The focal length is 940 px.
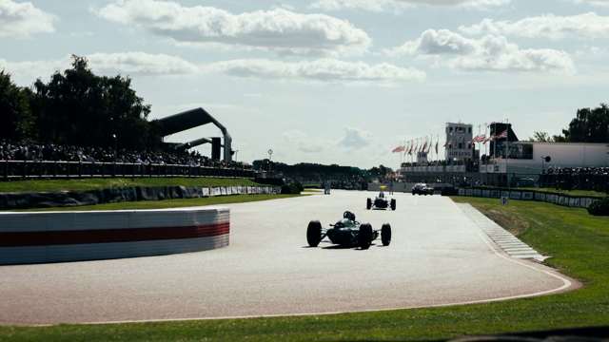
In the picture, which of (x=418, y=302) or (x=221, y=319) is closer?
(x=221, y=319)

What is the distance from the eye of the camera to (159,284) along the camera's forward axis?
17688mm

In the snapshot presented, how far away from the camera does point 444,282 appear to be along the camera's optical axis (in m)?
19.1

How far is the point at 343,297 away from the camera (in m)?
16.3

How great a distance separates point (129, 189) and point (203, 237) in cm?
2446

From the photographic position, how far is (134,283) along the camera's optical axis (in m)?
17.8

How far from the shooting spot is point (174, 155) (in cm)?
7812

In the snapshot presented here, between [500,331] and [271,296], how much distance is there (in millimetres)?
5411

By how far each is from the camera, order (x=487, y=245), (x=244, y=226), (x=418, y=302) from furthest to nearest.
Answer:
(x=244, y=226) → (x=487, y=245) → (x=418, y=302)

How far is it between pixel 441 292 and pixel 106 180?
35085 mm

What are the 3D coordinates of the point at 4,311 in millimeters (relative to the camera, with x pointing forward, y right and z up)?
(14141, -4523, -2115)

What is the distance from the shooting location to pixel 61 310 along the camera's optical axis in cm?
1430

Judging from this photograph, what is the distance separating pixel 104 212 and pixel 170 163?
146 feet

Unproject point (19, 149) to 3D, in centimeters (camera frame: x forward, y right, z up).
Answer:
(4316, -1310, 98)

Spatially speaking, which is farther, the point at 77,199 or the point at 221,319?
the point at 77,199

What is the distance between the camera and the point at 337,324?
12.6 meters

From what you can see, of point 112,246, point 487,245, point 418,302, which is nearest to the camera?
point 418,302

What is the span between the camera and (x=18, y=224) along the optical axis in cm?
2122

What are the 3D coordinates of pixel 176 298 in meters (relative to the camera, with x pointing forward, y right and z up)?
(15.77, -2.15, -2.15)

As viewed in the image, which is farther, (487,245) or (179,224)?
(487,245)

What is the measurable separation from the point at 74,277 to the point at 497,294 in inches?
324

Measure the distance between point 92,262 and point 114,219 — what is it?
1.41 m

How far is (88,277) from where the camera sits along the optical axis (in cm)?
1864
